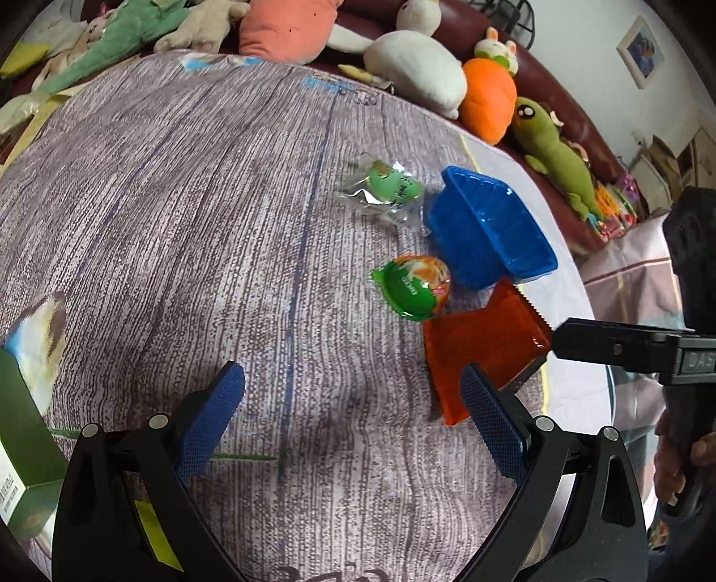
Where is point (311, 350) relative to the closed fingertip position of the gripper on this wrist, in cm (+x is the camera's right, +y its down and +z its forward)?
(-2.2, 0.0, 2.6)

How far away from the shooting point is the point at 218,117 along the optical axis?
0.231 metres

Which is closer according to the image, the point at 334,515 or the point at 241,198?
the point at 334,515

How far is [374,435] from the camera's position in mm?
144

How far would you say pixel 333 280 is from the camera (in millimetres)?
187

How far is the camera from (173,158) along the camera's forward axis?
0.188m

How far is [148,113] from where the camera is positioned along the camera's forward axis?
0.198 m

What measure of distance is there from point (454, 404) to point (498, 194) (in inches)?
9.84

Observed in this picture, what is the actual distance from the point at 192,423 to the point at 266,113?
313mm

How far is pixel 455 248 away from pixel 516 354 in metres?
0.117

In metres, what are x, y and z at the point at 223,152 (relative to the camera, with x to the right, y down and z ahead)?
(-0.115, -0.125, 0.206)

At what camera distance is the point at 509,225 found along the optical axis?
0.289 m

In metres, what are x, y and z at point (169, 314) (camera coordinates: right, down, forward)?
(-0.106, 0.014, 0.136)

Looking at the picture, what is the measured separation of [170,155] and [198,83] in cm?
16.8

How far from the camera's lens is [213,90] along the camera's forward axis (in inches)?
9.85

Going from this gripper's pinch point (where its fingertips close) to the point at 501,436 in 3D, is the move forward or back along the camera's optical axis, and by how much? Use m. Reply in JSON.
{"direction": "back", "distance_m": 0.061}

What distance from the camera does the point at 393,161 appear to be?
0.937ft

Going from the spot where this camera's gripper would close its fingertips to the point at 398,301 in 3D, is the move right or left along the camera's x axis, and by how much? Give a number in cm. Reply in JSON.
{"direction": "right", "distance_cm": 3.4}

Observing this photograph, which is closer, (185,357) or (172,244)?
(185,357)

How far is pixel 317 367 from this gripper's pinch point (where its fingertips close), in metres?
0.029

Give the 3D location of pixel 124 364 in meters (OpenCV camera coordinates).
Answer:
(-0.125, 0.041, 0.110)

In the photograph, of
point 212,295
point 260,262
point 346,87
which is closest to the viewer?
point 212,295

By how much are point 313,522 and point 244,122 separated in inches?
13.52

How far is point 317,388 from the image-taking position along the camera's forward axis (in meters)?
0.143

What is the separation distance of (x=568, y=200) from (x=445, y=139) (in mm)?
756

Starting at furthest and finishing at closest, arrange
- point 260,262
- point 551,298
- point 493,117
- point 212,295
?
point 493,117 → point 551,298 → point 260,262 → point 212,295

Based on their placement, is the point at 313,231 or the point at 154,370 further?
the point at 313,231
